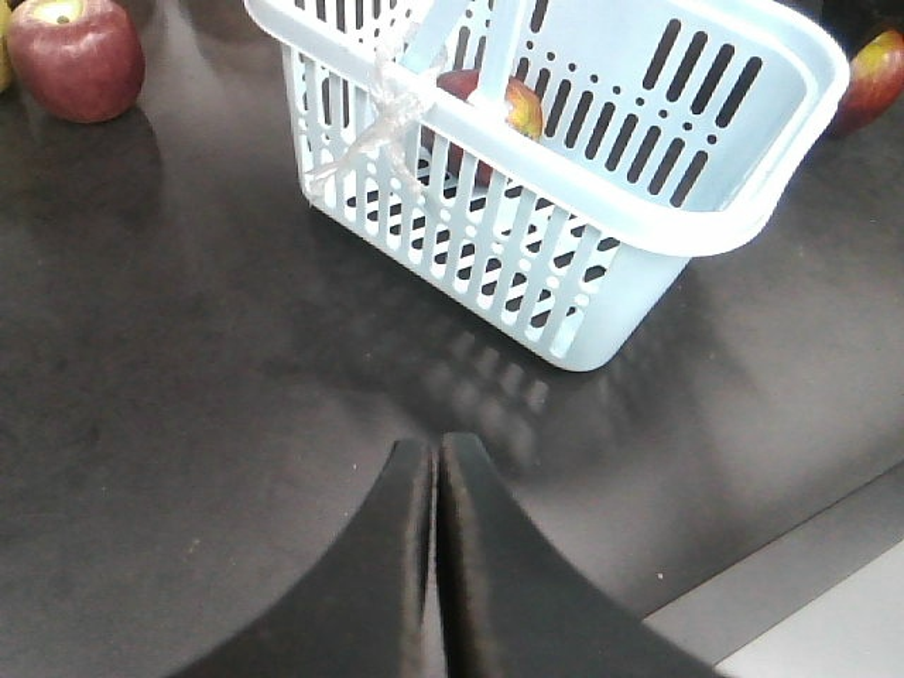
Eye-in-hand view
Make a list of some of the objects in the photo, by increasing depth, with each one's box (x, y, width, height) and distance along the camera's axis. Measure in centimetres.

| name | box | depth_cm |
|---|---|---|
| red apple | [436, 69, 108, 117] | 43.0 |
| red apple | [7, 0, 138, 123] | 43.3 |
| white plastic basket | [244, 0, 605, 370] | 48.4 |

